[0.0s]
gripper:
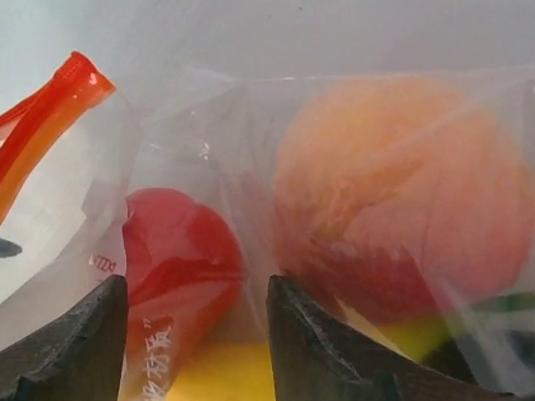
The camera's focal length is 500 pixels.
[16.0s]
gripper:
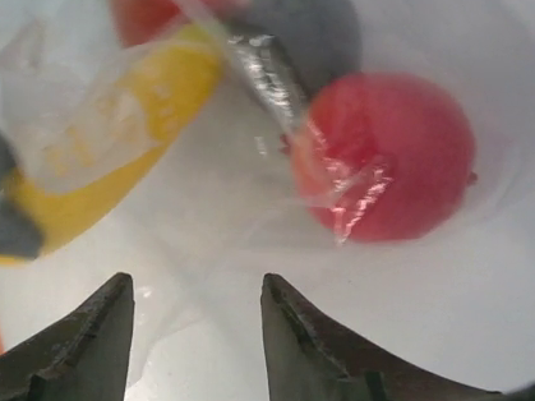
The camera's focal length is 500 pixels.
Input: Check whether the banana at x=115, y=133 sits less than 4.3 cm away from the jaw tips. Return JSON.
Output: {"result": false}
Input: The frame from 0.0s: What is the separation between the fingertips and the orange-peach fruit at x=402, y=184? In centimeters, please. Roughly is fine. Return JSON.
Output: {"result_cm": 7}
